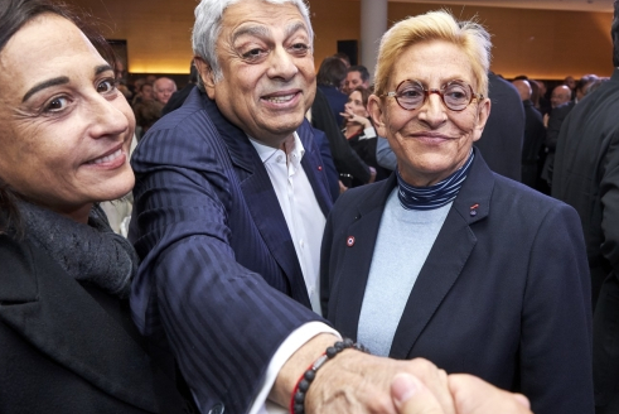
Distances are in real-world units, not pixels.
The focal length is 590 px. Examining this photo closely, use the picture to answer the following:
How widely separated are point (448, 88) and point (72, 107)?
36.2 inches

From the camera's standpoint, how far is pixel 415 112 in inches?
60.3

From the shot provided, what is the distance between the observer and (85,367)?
98 centimetres

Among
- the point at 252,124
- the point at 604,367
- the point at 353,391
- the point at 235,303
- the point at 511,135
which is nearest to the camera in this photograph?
the point at 353,391

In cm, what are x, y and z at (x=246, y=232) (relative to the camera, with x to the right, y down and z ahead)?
(-15, 6, 144)

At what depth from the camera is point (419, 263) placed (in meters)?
1.51

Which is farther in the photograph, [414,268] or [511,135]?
[511,135]

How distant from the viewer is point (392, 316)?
148 centimetres

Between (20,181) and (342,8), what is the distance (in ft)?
42.7

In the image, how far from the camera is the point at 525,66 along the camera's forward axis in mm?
14686

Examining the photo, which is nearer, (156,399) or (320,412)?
(320,412)

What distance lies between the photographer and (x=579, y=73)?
1490cm

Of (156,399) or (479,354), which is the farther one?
(479,354)

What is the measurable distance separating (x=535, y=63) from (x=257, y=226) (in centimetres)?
1481

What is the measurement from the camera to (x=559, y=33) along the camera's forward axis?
14.7 meters

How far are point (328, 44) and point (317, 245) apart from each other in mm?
12032

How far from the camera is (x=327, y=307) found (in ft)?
5.73

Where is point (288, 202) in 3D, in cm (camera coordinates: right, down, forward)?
(-6, -1, 175)

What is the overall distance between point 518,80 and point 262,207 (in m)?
6.26

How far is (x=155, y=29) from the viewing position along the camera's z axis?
1217 cm

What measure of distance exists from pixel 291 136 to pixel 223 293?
3.36ft

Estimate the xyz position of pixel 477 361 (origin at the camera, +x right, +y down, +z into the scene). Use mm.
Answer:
(382, 352, 1368)

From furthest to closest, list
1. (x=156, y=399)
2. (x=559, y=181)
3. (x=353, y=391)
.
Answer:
1. (x=559, y=181)
2. (x=156, y=399)
3. (x=353, y=391)
